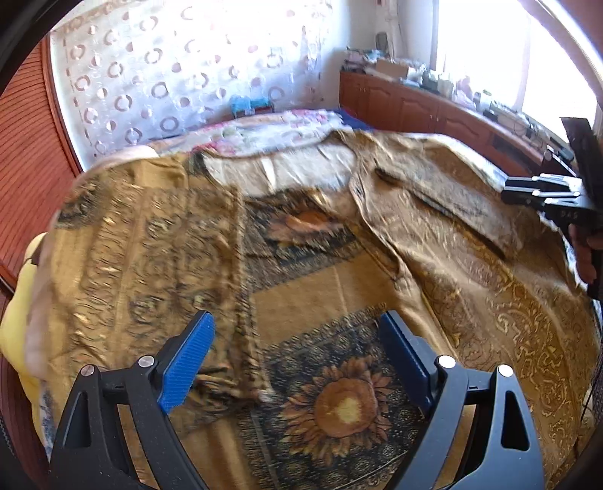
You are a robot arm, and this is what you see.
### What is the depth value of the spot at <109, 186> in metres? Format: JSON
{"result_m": 0.158}

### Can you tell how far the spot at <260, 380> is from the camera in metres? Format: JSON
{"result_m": 0.104}

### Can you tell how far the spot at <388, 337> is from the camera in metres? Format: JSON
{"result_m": 0.093}

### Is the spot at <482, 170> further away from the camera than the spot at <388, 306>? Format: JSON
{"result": true}

